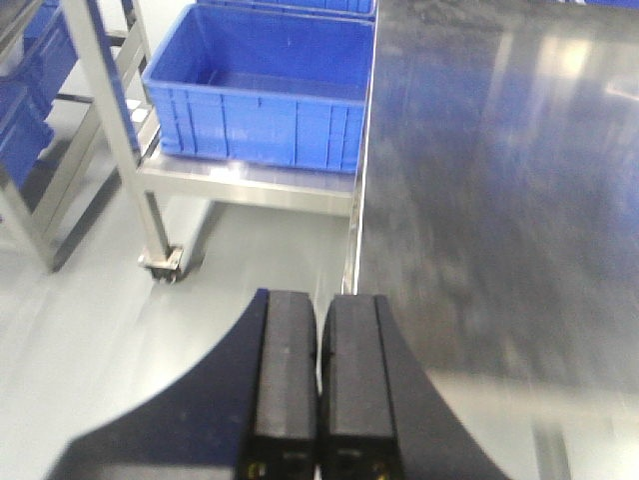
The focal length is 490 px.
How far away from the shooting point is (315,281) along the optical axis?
120.0cm

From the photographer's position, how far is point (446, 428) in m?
0.075

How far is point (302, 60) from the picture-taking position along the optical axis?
3.693 feet

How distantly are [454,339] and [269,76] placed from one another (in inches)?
39.00

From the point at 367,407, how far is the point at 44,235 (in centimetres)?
132.5

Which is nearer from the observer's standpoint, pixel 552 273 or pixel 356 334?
pixel 356 334

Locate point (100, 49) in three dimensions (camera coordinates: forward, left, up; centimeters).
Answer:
(77.0, 32.2, 26.2)

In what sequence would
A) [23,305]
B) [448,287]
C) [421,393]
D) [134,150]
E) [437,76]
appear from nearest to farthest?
[421,393] < [448,287] < [437,76] < [134,150] < [23,305]

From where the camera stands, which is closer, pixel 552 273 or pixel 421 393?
pixel 421 393

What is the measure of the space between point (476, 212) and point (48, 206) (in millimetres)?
1199

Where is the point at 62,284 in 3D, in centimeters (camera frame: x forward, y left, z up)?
(119.3, 59.0, -15.9)

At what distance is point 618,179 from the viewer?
0.386 metres

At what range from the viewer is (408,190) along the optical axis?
1.166 ft

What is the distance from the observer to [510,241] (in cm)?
32.7

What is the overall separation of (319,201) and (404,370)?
807 millimetres

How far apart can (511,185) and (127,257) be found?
1.087m

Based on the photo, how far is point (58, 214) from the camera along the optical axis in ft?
4.217

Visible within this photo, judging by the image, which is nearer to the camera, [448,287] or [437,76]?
[448,287]

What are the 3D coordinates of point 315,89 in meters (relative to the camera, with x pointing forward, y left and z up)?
(1.137, -0.016, 0.296)

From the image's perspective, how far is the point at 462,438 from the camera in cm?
7.4

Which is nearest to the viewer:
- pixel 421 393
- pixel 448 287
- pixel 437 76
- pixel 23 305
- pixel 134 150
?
pixel 421 393

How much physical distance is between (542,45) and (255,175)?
541 millimetres

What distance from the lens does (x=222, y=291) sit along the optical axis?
3.872 feet
